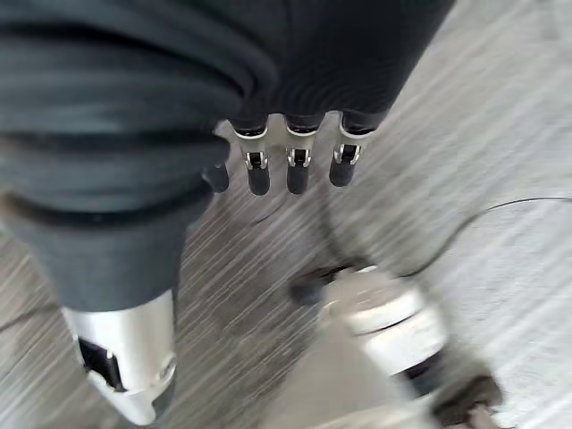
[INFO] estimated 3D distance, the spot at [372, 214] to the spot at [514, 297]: 31 centimetres
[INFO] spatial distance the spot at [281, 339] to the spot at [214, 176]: 53 centimetres
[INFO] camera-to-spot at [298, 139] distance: 18 centimetres
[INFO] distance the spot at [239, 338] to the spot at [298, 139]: 58 centimetres
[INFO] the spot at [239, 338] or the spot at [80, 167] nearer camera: The spot at [80, 167]
